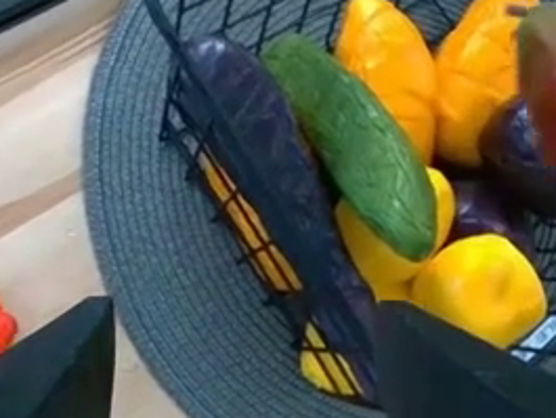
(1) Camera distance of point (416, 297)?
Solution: I'd say 0.315m.
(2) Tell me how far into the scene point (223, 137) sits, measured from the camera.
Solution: Maybe 0.277m.
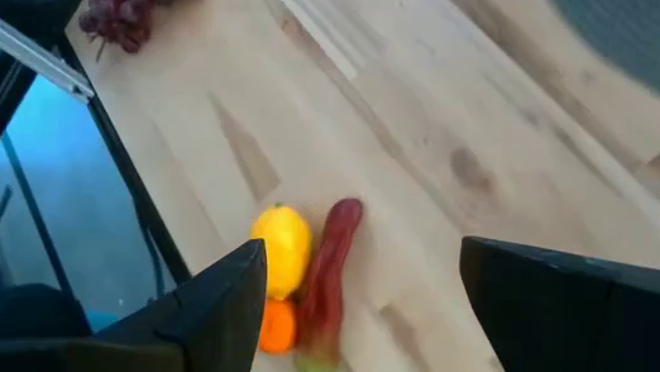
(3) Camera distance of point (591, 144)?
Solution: I'd say 0.238m.
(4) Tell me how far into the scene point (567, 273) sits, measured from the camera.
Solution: Maybe 0.074m.
